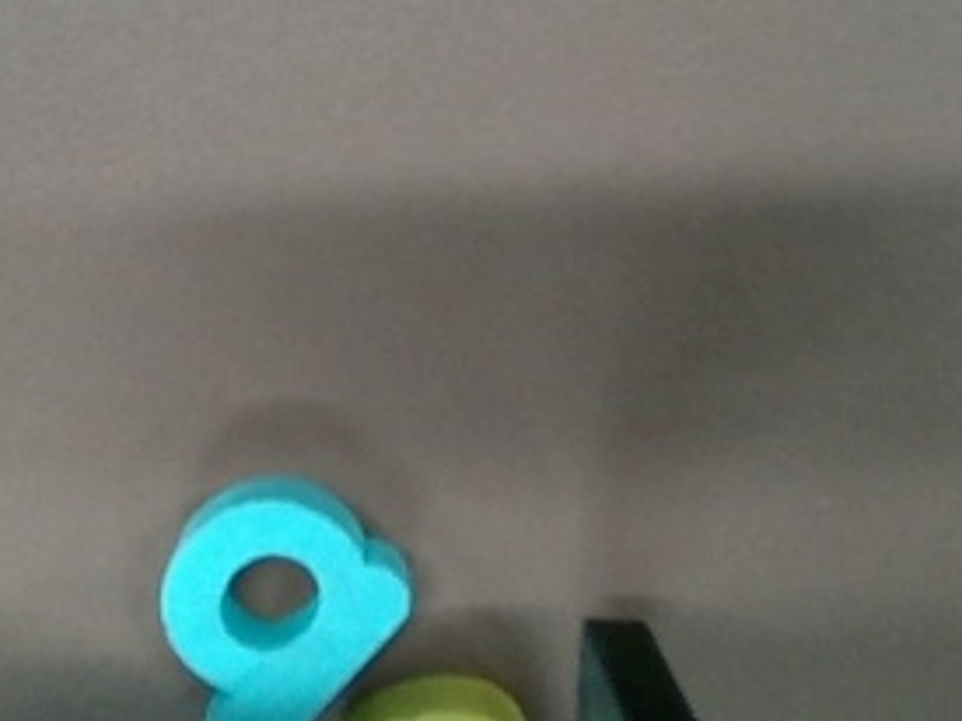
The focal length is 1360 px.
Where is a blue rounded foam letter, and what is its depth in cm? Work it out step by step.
Location: (281, 670)
Edge pixels: (179, 541), (337, 690)
Size in the image = √((337 - 179)² + (690 - 541)²) = 217 px
Actual size ≈ 2.5 cm
Distance from the camera = focal length · actual size / size in the image = 1360 · 2.5 / 217 = 15.7 cm
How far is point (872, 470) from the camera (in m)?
0.154
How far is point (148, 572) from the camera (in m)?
0.161
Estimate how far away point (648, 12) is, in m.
0.147
